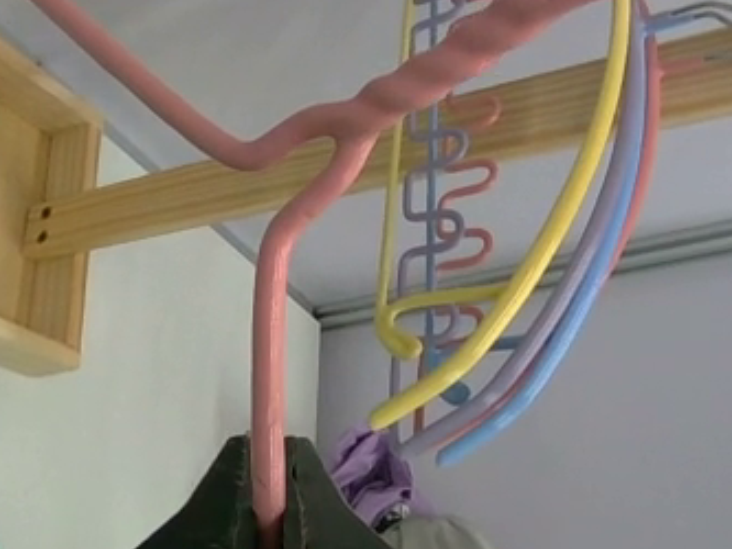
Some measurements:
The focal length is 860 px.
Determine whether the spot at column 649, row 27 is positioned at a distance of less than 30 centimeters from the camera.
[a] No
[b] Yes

[a]

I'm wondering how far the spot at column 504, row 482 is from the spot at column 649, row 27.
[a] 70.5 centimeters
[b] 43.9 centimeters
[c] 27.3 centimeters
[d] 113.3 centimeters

[a]

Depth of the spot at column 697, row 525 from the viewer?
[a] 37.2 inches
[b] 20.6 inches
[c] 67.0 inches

[a]

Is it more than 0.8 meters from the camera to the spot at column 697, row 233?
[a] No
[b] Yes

[b]

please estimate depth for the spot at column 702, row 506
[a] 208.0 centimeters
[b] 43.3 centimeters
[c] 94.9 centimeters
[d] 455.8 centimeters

[c]

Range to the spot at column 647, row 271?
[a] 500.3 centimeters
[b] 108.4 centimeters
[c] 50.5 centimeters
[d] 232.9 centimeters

[b]

